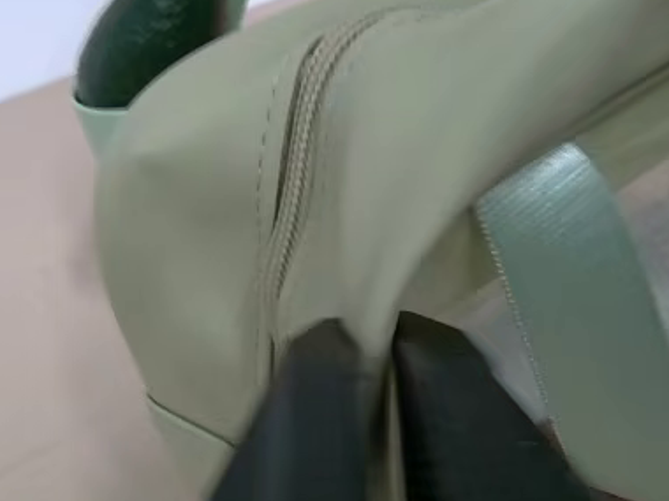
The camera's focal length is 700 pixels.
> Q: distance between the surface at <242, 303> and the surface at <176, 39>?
Approx. 17.4 cm
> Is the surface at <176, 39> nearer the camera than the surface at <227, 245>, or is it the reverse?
The surface at <227, 245>
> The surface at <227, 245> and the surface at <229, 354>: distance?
Approx. 2.1 cm
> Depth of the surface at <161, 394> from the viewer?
Approx. 14.2 cm
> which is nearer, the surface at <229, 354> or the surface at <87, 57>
The surface at <229, 354>
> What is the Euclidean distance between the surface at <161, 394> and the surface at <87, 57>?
Approx. 18.5 cm
